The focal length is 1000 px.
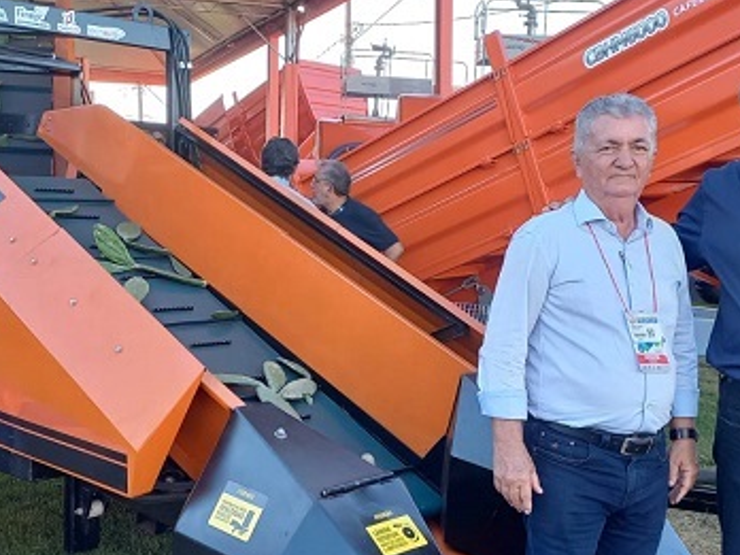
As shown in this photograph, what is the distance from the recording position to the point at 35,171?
392 cm

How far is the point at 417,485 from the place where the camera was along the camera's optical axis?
2.92 meters

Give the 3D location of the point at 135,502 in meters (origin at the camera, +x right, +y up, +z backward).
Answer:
(-0.62, -0.60, -2.58)

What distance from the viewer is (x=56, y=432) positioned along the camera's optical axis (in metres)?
2.46

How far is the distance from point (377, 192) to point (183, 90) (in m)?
1.82

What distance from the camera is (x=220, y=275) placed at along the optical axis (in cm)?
337

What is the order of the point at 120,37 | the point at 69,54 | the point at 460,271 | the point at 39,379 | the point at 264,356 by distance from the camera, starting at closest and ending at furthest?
the point at 39,379, the point at 264,356, the point at 120,37, the point at 69,54, the point at 460,271

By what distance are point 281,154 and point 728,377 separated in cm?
358

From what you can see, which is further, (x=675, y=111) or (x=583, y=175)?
(x=675, y=111)

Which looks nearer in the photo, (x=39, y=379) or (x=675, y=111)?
(x=39, y=379)

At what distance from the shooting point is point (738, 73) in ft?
13.8

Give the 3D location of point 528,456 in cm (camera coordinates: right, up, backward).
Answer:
(34, -38, -213)

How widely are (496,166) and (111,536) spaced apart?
8.61 feet

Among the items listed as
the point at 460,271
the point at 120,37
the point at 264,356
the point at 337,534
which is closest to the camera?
the point at 337,534

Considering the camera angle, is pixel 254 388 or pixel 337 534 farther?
pixel 254 388

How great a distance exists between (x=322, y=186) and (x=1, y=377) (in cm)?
262

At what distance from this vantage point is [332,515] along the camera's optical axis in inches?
78.9

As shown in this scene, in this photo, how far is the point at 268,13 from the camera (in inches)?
570

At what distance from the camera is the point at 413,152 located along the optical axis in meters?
5.48

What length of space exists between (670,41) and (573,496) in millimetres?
2853

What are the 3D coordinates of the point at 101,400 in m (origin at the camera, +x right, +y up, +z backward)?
(-0.64, -0.29, -2.31)

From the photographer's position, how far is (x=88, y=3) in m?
15.8

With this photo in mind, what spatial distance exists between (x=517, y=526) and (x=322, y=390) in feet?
2.80
